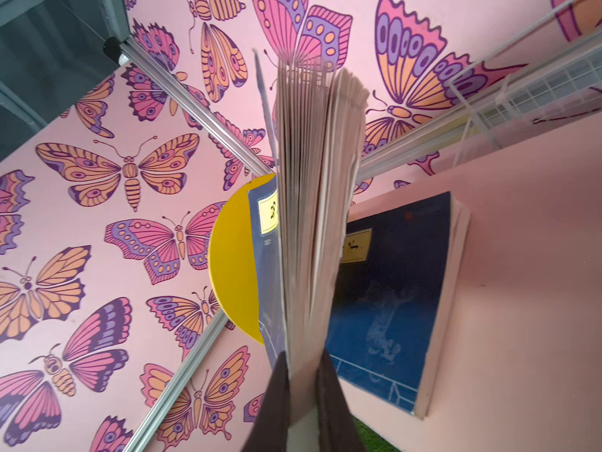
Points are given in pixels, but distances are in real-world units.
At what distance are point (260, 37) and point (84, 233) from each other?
1.754 ft

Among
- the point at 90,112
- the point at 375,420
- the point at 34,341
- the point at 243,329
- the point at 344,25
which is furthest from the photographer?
the point at 90,112

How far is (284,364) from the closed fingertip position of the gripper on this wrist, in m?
0.01

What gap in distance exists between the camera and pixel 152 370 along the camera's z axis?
0.58 metres

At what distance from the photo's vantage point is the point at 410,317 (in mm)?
157

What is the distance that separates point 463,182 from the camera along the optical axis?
8.01 inches

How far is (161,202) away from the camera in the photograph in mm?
628

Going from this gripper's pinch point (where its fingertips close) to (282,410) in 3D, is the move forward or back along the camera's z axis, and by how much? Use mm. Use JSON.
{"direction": "back", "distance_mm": 28}

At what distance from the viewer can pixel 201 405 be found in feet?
2.02

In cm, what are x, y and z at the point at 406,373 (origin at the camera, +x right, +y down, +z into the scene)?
(5.7, 7.4, 13.8)

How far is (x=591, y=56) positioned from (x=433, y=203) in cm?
17.0

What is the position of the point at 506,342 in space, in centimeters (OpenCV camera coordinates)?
(9.6, 5.1, 12.0)

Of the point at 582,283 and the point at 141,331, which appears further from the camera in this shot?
the point at 141,331

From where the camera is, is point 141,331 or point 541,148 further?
point 141,331

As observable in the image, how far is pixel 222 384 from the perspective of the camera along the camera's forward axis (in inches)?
25.16

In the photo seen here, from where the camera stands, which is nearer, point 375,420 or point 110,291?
point 375,420

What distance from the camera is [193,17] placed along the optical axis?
0.45 meters

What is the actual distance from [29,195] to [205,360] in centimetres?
50.7

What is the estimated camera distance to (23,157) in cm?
53.2

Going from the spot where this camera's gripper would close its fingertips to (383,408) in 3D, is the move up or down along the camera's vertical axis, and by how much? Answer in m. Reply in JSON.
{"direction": "down", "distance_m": 0.049}

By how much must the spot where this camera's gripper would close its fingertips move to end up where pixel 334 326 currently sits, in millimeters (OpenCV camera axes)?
(28, 28, 113)

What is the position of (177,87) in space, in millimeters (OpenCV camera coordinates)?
(-313, -328, 635)

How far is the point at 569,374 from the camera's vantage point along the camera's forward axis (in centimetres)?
9.9

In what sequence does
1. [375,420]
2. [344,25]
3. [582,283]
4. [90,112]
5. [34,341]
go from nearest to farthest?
[582,283]
[375,420]
[344,25]
[34,341]
[90,112]

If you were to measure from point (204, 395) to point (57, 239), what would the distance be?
462 millimetres

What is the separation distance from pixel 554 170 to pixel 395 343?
0.441 feet

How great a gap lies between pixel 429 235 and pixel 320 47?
12.36 inches
